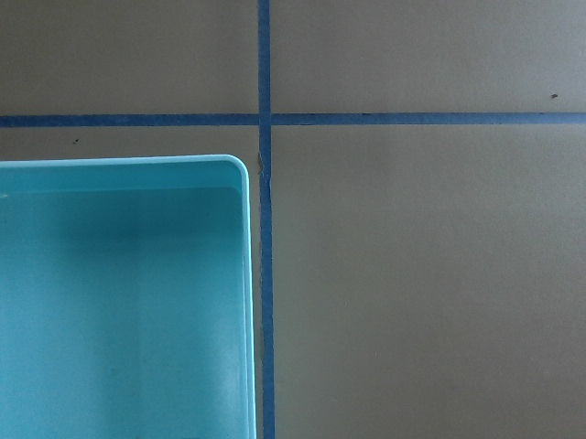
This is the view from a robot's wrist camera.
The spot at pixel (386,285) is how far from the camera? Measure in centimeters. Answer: 37.1 centimeters from the camera.
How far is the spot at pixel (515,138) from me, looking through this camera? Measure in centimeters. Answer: About 37.8 centimeters from the camera.
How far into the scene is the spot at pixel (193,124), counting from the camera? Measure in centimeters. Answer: 36.4 centimeters or so.
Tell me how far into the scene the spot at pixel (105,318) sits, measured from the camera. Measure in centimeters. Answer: 35.7 centimeters, roughly.
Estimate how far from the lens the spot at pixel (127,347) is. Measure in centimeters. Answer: Estimated at 35.7 centimeters.
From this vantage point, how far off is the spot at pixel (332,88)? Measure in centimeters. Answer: Estimated at 37.0 centimeters.
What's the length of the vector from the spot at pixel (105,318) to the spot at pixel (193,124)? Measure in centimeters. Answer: About 18.1 centimeters, straight-line.
